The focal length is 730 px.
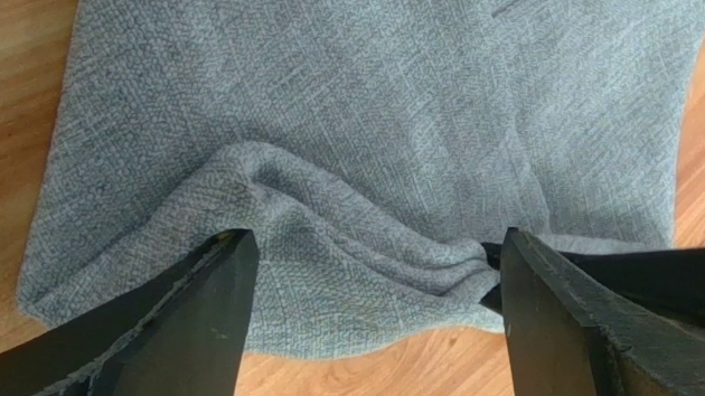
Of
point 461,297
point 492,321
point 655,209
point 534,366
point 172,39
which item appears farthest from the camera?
point 655,209

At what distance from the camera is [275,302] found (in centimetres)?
16.9

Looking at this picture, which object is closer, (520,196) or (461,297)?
(461,297)

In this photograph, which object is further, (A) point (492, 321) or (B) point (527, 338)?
(A) point (492, 321)

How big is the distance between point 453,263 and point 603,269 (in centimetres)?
4.5

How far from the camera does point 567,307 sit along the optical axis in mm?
100

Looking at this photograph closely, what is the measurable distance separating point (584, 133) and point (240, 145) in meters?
0.133

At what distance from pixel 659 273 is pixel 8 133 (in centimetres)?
13.3

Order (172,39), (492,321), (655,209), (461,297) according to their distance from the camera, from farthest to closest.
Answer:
(655,209) → (492,321) → (461,297) → (172,39)

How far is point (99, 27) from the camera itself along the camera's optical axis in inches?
5.01

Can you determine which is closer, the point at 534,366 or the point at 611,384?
the point at 611,384

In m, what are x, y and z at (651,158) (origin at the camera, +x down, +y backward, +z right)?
(-0.015, -0.266, 0.111)

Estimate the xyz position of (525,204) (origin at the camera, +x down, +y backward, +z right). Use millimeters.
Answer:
(2, -225, 54)

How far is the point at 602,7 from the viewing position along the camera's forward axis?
0.222 m

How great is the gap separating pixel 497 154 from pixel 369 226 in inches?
2.07

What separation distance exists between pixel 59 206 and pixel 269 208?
4.2cm

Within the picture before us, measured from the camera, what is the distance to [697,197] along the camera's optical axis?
0.345 m

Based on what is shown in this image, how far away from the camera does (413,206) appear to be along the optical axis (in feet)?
0.635

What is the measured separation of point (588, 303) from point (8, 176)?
0.319 ft

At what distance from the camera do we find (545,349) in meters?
0.109

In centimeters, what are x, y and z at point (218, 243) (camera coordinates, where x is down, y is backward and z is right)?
(0.8, -13.4, -2.4)

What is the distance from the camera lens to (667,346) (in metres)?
0.087

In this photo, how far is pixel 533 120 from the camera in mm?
220
